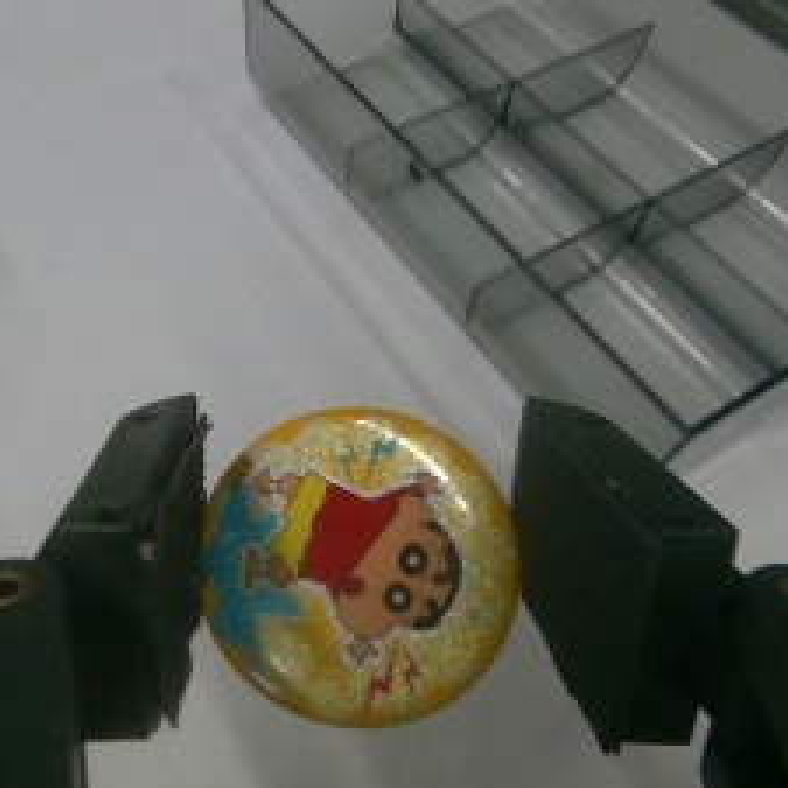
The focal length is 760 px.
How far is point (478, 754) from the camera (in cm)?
16.2
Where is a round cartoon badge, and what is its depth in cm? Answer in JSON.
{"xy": [362, 572], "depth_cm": 8.4}
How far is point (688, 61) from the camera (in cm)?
24.6
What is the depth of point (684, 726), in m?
0.072
